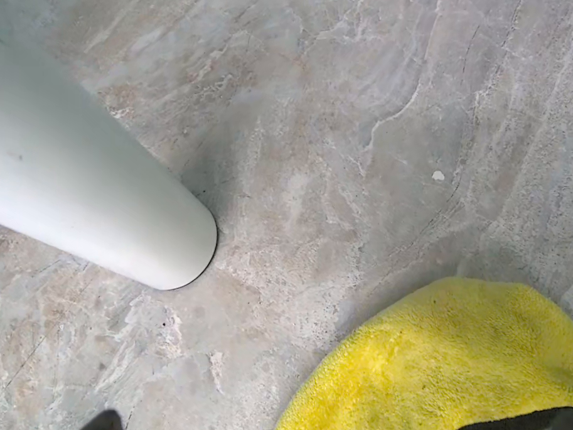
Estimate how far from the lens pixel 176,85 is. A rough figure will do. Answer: approx. 38 centimeters
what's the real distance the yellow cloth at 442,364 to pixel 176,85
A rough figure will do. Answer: approx. 30 centimeters
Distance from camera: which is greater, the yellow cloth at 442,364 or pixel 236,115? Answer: pixel 236,115
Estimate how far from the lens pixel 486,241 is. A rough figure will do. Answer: approx. 28 centimeters
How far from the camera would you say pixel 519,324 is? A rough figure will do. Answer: approx. 20 centimeters
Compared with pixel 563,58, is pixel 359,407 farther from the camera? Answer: no
